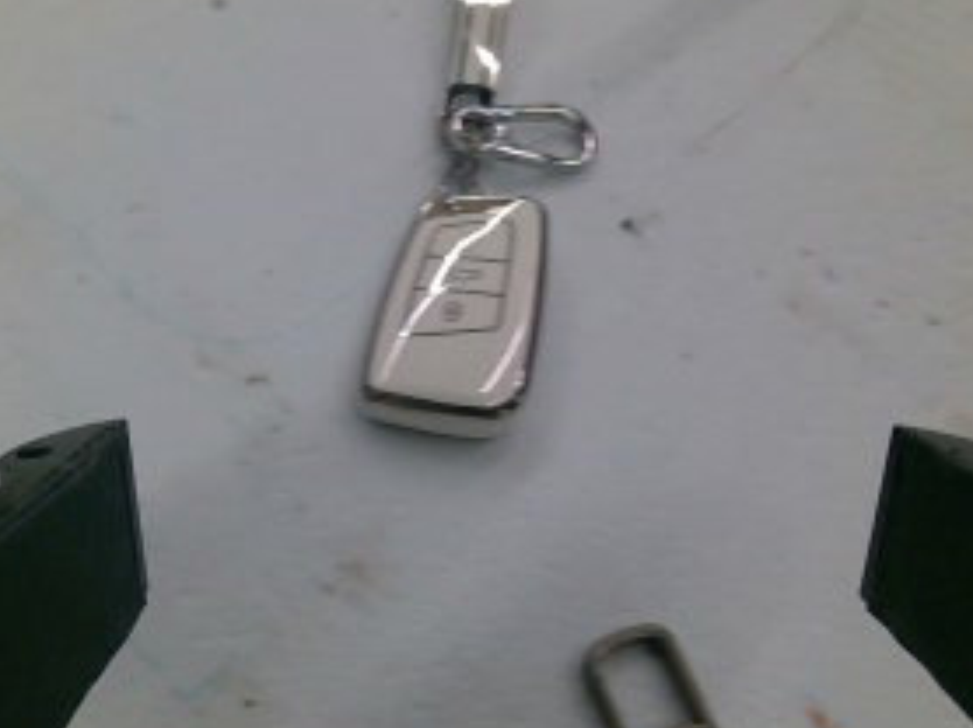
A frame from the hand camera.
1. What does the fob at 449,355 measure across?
around 3.8 cm
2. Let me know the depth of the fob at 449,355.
around 17.8 cm
